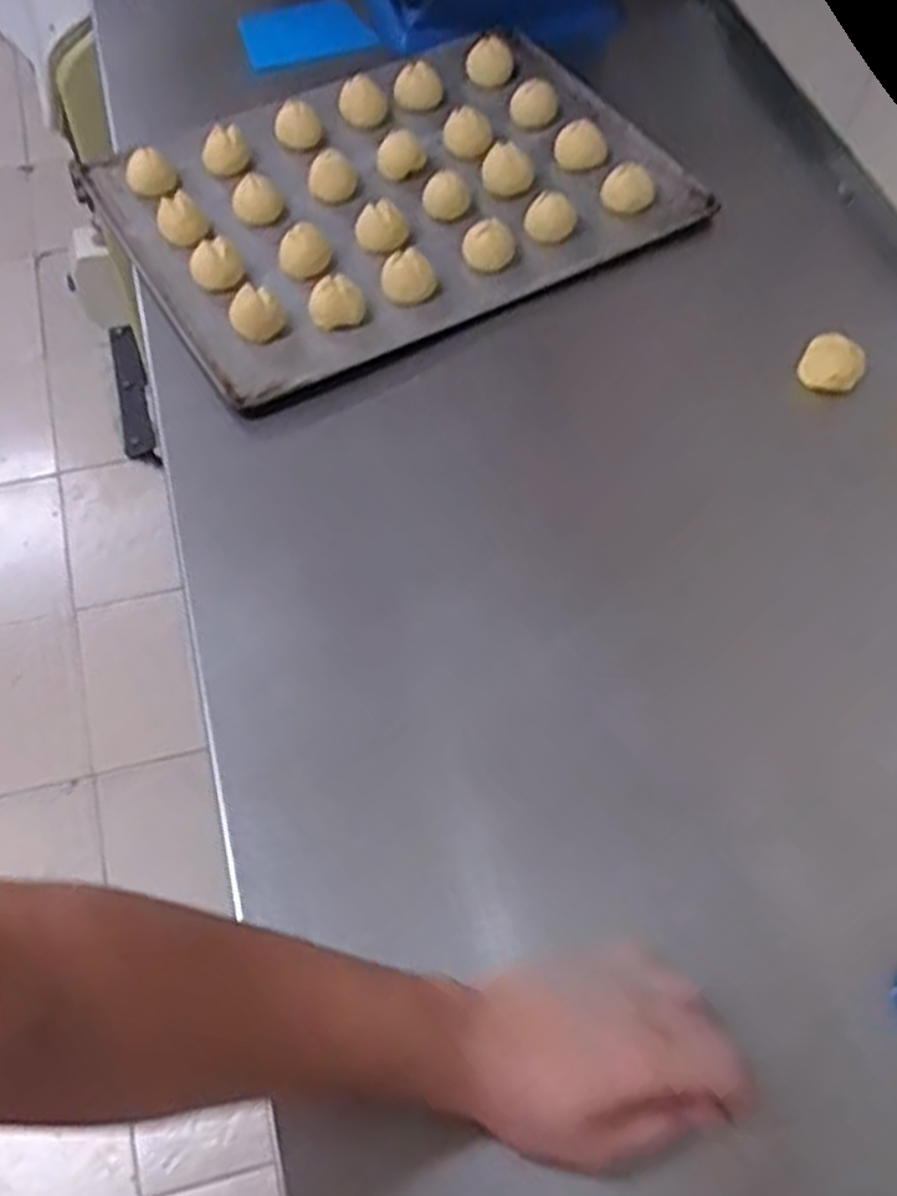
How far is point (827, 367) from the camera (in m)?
0.731
